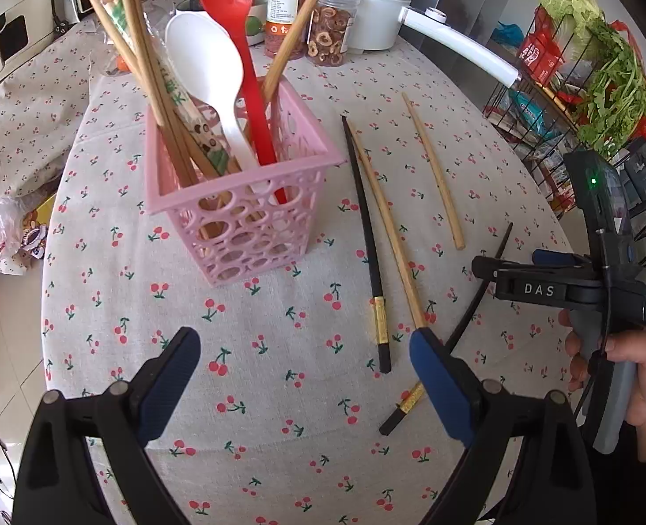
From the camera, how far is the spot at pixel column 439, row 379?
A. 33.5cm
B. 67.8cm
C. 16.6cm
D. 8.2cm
D
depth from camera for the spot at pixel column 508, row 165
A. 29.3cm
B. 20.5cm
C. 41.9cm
A
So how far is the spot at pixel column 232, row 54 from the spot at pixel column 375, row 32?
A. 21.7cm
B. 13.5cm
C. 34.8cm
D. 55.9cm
C
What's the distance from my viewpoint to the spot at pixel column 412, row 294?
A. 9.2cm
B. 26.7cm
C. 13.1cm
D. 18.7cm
D
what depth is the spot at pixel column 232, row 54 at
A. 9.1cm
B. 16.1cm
A
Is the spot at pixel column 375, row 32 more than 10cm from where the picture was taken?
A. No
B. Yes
B
